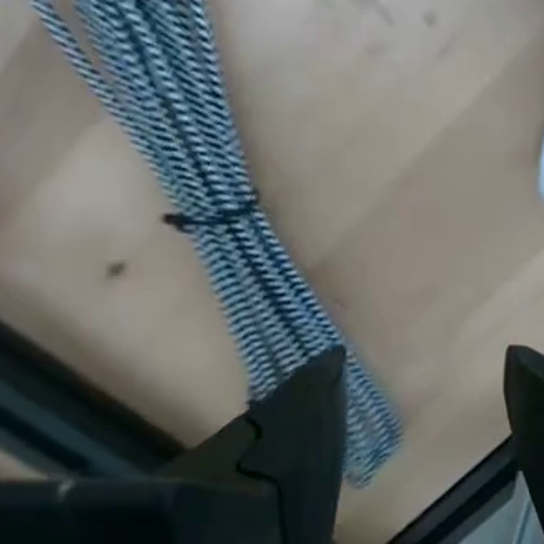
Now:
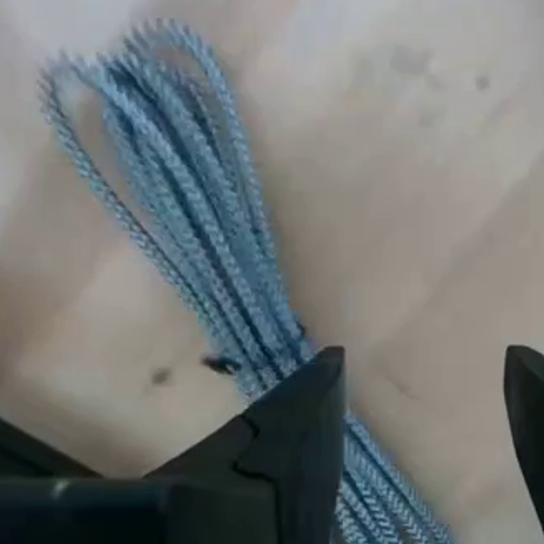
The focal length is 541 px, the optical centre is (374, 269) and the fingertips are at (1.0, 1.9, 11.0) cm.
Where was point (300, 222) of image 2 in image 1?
[266, 128]
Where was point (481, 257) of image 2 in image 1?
[423, 179]
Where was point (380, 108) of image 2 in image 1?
[339, 38]
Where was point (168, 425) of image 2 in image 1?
[123, 311]
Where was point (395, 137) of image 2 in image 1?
[349, 63]
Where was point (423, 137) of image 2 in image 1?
[377, 66]
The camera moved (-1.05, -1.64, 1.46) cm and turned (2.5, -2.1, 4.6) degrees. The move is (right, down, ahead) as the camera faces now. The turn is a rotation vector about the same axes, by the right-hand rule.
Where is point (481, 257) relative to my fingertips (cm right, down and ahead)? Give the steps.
Match in image 1: (423, 179)
Lens distortion: small
Corrected for the turn = (423, 179) rotated by (-2.5, 2.1, -4.6) degrees = (436, 198)
Parallax in y = 198 - 257 = -59 px
Pixels from centre = 198 - 269 = -71 px
Depth = (focal length * move down - pixels from centre * move ahead) / parallax = (541 * (-1.64) - (-71) * 1.46) / (-59) = (-887.24 - (-103.66)) / (-59) = -783.58 / (-59) = 13.3 cm
Right of the camera = (x - centre x) * depth / focal length = (481 - 374) * 13.3 / 541 = 2.6 cm
Down from the camera = (y - centre y) * depth / focal length = (257 - 269) * 13.3 / 541 = -0.3 cm
From the fingertips = (right, down, depth) - fingertips = (2.6, -0.3, 13.3) - (1.0, 1.9, 11.0) = (1.6, -2.2, 2.3) cm
Between the fingers? no
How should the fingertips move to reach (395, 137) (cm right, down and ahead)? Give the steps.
Match in image 1: (349, 63)
Lens distortion: small
Corrected for the turn = (349, 63) rotated by (-2.5, 2.1, -4.6) degrees = (354, 92)
Parallax in y = 92 - 137 = -45 px
Pixels from centre = 92 - 269 = -177 px
Depth = (focal length * move down - pixels from centre * move ahead) / parallax = (541 * (-1.64) - (-177) * 1.46) / (-45) = (-887.24 - (-258.42)) / (-45) = -628.82 / (-45) = 14.0 cm
Right of the camera = (x - centre x) * depth / focal length = (395 - 374) * 14.0 / 541 = 0.5 cm
Down from the camera = (y - centre y) * depth / focal length = (137 - 269) * 14.0 / 541 = -3.4 cm
From the fingertips = (right, down, depth) - fingertips = (0.5, -3.4, 14.0) - (1.0, 1.9, 11.0) = (-0.5, -5.3, 3.0) cm
Between the fingers? no
